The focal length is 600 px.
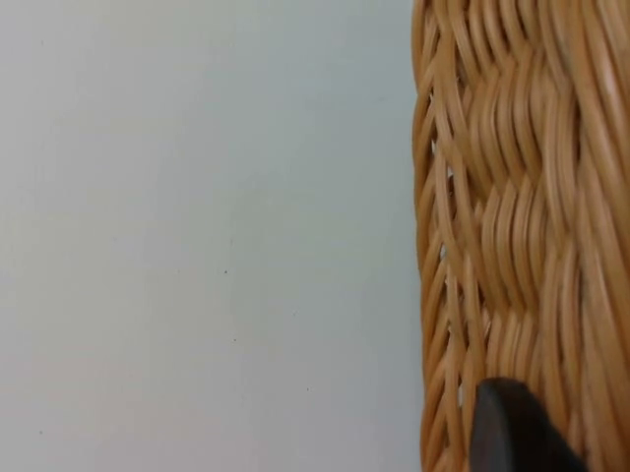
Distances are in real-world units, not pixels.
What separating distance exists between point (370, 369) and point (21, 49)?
218mm

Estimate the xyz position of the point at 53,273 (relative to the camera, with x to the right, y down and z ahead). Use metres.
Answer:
(-0.108, 0.011, 0.247)

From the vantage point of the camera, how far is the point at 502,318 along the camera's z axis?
12.4 centimetres

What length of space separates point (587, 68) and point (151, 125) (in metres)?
0.217

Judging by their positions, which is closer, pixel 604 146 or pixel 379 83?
pixel 604 146

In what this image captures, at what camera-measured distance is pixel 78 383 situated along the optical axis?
24.4cm

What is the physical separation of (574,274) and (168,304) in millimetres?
198

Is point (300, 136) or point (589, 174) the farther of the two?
point (300, 136)

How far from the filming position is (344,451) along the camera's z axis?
29.4 cm

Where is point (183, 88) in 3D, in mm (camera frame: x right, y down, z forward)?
(-64, -76, 290)

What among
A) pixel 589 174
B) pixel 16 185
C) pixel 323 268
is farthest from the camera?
pixel 323 268

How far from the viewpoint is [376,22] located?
0.352 m

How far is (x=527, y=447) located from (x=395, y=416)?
234 mm

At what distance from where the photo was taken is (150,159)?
27.6 cm

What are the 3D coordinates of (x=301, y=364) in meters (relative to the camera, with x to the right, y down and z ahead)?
(-0.008, 0.057, 0.292)

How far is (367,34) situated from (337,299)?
0.155 meters

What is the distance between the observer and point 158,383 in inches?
10.20

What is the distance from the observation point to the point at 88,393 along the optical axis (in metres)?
0.245

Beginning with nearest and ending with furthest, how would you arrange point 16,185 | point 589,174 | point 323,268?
point 589,174 → point 16,185 → point 323,268

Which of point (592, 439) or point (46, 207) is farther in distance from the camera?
point (46, 207)

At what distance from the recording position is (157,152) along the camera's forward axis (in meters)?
0.278

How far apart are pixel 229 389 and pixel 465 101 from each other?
0.605 feet

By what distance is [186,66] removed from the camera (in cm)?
29.3
